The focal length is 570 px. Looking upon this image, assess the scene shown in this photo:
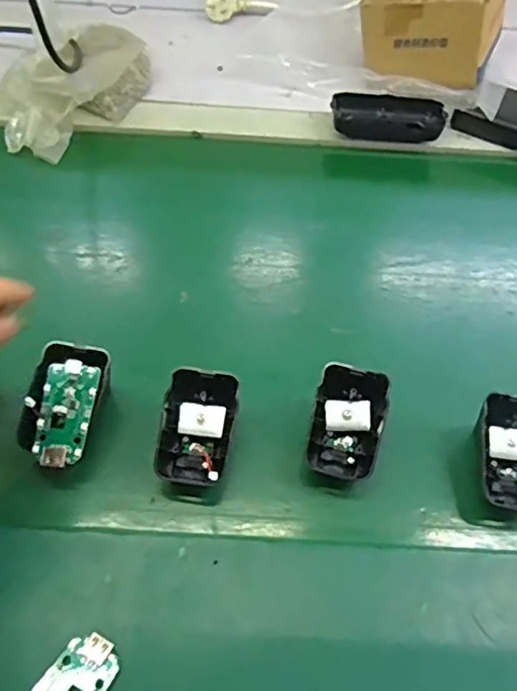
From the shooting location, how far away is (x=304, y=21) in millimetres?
721

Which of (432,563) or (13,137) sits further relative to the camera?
(13,137)

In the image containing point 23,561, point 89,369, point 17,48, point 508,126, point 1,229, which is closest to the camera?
point 23,561

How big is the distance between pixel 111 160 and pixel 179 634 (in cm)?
42.9

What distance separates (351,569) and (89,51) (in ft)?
1.842

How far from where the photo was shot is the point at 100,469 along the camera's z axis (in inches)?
14.08

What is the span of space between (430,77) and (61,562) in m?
0.583

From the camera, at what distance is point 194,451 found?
354mm

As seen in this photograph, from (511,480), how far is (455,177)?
35.9 cm

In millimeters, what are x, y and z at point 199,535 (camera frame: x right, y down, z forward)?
(-34, 109, 327)

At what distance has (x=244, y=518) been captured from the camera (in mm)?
336

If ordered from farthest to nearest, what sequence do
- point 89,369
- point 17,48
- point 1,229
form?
point 17,48, point 1,229, point 89,369

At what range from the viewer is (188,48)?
27.23 inches

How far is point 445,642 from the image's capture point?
29.7 centimetres

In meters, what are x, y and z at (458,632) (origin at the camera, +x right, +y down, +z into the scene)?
(0.107, 0.153, 0.301)

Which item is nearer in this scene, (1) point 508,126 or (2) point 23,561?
(2) point 23,561

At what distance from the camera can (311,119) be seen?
597 mm

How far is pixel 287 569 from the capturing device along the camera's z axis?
1.039 feet

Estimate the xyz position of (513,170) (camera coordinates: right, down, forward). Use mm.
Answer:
(257, -176, 580)

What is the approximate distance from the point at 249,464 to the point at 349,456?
0.063 m

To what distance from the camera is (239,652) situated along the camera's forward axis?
0.287m

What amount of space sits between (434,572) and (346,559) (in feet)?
0.165

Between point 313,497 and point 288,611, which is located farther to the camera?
point 313,497
